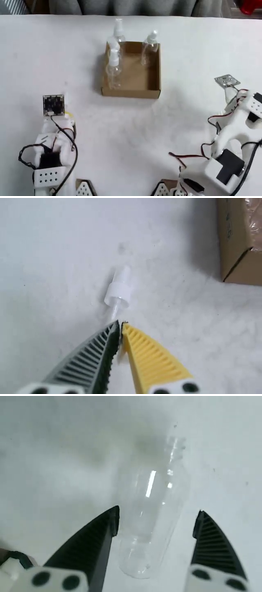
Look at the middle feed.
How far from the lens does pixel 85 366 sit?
0.288ft

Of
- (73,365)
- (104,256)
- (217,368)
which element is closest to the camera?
(73,365)

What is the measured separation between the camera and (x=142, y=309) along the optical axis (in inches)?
6.82

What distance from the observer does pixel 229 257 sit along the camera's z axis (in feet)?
0.55

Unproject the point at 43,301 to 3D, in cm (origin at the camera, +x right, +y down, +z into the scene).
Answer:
(-8.8, 0.5, 18.4)

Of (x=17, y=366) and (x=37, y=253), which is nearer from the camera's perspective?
(x=17, y=366)

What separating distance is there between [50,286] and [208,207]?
208 mm

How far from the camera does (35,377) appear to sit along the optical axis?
0.15 metres

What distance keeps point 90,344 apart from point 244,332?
5.14 inches

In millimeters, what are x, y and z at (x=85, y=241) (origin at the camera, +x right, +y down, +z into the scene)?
(-54, -64, 216)

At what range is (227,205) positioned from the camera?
0.18m

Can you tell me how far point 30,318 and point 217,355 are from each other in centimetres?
17.0

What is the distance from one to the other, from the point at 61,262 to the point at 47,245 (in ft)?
0.11

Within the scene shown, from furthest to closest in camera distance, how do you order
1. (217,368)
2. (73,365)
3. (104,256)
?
(104,256), (217,368), (73,365)

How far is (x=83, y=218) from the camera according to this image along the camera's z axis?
23.3cm

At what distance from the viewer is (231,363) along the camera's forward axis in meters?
0.15

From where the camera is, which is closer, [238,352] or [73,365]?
[73,365]

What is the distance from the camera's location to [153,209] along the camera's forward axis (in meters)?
0.23

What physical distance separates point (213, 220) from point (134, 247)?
99mm

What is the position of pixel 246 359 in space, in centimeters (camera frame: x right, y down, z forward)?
(9.2, 5.0, 14.8)

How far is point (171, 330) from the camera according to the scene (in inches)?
6.41

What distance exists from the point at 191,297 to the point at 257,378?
82 millimetres

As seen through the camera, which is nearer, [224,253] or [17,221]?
[224,253]
